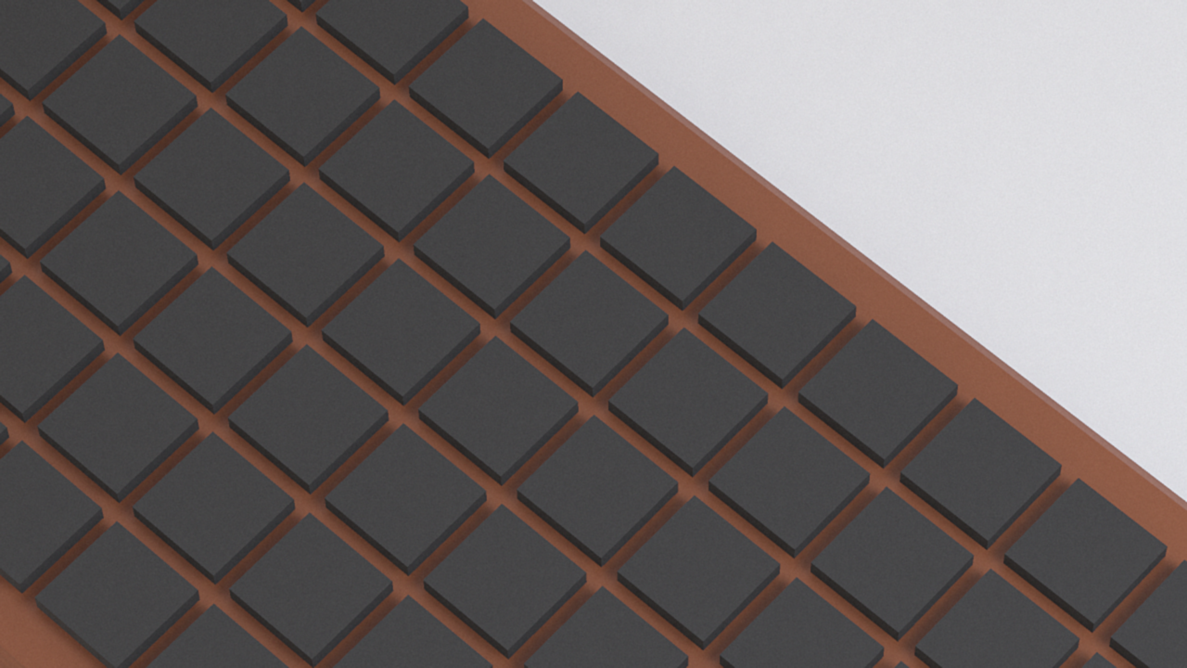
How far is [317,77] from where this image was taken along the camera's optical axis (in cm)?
69.7

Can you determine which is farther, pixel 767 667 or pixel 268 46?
pixel 268 46

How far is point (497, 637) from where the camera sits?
65.2 cm

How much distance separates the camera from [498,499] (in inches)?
26.23

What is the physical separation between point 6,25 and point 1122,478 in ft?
0.583

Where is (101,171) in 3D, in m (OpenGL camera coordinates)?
(-0.072, 0.024, -0.693)

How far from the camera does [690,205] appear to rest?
0.686 meters

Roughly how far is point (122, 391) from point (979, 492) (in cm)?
12.2

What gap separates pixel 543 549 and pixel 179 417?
0.183ft

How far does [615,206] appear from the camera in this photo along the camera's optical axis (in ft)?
2.261

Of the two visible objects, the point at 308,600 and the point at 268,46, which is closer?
the point at 308,600

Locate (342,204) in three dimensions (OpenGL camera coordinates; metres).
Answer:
(-0.036, 0.019, -0.690)

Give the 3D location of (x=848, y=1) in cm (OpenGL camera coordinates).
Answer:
(3.9, 5.1, -72.3)

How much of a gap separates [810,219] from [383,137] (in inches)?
2.50

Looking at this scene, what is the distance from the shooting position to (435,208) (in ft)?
2.261

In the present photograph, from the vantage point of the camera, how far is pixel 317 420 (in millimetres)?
669

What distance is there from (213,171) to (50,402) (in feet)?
0.140

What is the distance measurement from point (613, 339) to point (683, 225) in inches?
0.83

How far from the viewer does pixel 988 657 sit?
0.650 metres

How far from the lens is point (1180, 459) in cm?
68.4
